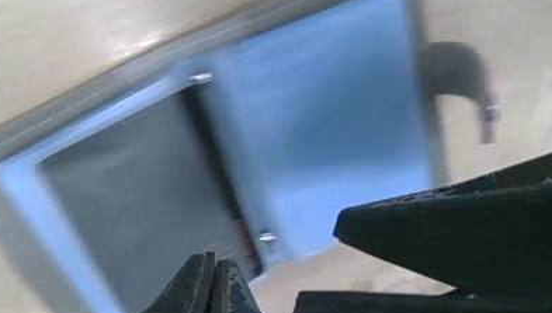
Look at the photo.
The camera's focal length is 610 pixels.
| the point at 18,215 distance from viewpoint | 18.9 cm |
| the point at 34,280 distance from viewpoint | 20.2 cm |
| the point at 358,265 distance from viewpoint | 27.1 cm |
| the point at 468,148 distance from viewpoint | 26.6 cm |
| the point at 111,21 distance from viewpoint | 17.5 cm |
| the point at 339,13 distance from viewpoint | 19.1 cm |
